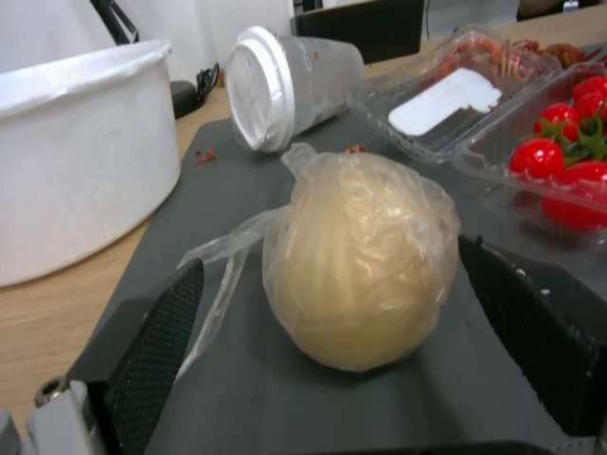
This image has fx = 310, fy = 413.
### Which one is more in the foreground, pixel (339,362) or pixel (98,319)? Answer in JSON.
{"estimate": "pixel (339,362)"}

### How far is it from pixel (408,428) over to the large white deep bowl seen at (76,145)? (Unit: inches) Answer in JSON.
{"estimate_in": 8.8}

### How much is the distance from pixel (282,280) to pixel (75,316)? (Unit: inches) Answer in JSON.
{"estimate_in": 5.9}

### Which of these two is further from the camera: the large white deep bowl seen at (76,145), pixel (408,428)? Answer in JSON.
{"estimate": "large white deep bowl seen at (76,145)"}

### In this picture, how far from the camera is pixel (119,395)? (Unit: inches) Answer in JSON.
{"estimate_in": 2.7}

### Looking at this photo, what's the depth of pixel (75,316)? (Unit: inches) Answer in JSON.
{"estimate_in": 7.5}

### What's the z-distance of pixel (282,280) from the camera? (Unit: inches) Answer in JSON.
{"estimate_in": 5.0}

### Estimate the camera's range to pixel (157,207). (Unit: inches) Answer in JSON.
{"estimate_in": 10.5}

